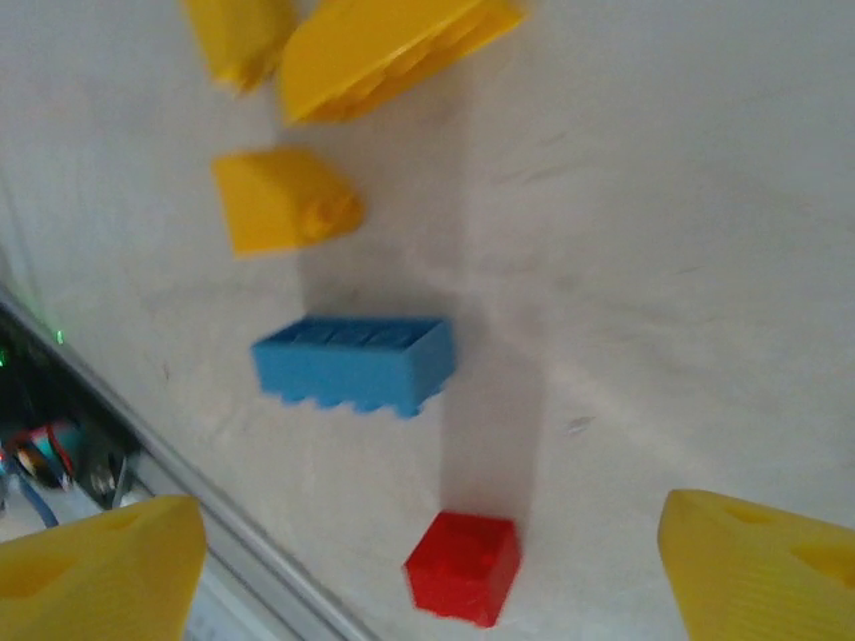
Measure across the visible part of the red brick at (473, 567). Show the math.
Real size ≈ 3.8 cm
Opposite edges: (412, 552), (514, 578)
Size in the image = √((514 - 412)² + (578 - 552)²) = 105 px
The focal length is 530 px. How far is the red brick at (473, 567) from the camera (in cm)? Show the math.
Distance = focal length · real size / size in the image = 530 · 3.8 / 105 = 19.2 cm
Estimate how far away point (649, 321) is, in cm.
14.8
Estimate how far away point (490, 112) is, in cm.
14.9
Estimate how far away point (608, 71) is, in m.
0.133
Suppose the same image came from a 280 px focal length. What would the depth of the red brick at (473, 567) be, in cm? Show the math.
Distance = focal length · real size / size in the image = 280 · 3.8 / 105 = 10.1 cm
